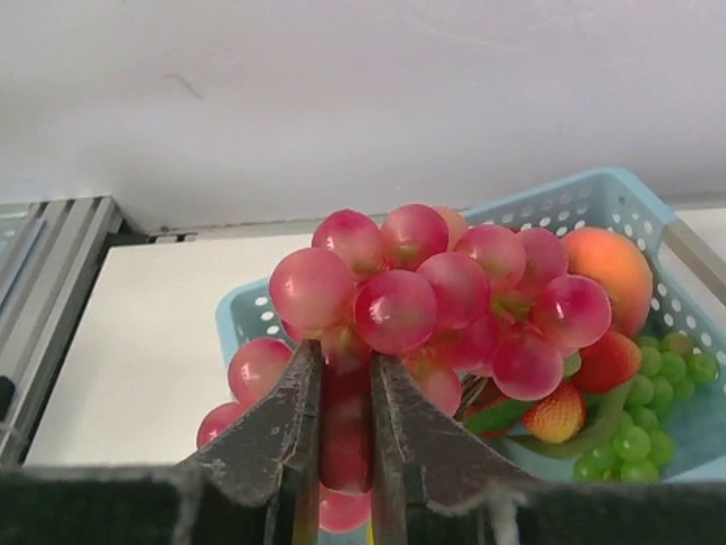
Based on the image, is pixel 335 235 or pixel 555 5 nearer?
pixel 335 235

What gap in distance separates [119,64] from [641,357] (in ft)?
1.470

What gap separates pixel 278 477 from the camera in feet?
0.232

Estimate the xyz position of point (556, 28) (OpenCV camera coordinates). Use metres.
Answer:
(0.146, -0.183, 0.461)

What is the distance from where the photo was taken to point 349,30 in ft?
1.537

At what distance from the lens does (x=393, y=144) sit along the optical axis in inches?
21.50

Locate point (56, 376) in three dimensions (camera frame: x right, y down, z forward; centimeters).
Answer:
(-25.1, 8.5, 49.1)

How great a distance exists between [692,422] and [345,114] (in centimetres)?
35.2

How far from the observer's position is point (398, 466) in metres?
0.074

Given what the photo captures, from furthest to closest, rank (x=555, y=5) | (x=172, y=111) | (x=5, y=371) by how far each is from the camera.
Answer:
(x=172, y=111), (x=5, y=371), (x=555, y=5)

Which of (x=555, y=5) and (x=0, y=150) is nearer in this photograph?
(x=555, y=5)

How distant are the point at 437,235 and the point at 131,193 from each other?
52.2cm

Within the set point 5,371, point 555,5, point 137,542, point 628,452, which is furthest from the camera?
point 5,371

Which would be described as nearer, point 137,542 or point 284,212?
point 137,542

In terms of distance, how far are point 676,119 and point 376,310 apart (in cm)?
48.7

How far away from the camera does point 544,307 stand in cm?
15.4

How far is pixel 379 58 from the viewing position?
1.589 feet

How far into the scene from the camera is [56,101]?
0.528 metres

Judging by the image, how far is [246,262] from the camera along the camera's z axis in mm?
528

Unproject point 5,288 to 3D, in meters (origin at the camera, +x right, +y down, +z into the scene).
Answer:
(-0.324, 0.015, 0.544)

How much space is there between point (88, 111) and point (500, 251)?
49.1 cm

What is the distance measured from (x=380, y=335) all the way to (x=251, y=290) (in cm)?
27.9

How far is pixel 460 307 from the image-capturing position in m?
0.137
